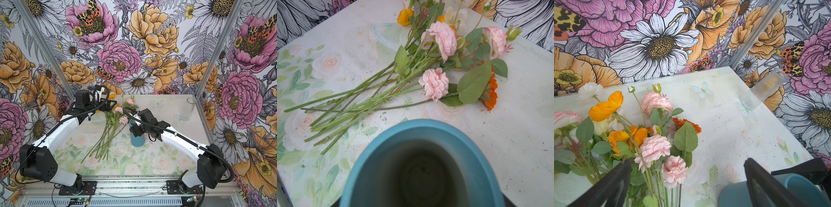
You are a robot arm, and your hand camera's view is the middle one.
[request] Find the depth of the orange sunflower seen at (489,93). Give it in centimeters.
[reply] 23.3 centimeters
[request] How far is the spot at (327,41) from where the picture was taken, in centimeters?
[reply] 42.1 centimeters
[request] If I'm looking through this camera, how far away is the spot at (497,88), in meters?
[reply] 0.296 meters
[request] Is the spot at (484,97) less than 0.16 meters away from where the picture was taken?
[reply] Nope
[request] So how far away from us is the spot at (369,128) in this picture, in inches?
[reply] 11.5 inches
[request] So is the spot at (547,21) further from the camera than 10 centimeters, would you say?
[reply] Yep
